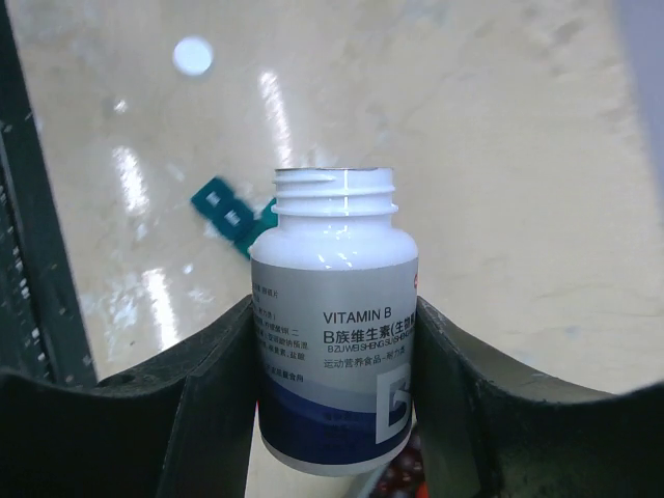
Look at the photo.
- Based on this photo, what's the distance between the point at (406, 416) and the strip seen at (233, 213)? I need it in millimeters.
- 325mm.
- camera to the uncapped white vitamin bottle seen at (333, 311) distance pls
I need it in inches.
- 4.1in.
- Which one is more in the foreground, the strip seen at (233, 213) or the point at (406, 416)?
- The point at (406, 416).
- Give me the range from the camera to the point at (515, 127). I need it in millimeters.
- 497mm.
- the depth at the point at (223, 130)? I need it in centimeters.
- 43.2cm.
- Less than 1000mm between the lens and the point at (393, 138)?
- Yep.
